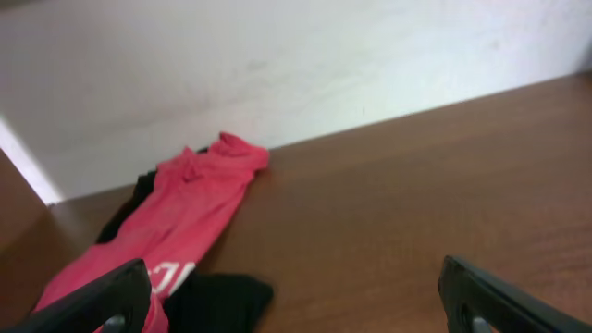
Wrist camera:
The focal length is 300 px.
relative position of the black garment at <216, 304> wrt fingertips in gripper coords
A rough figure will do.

3 inches to the left / 7 inches down / 5 inches forward.

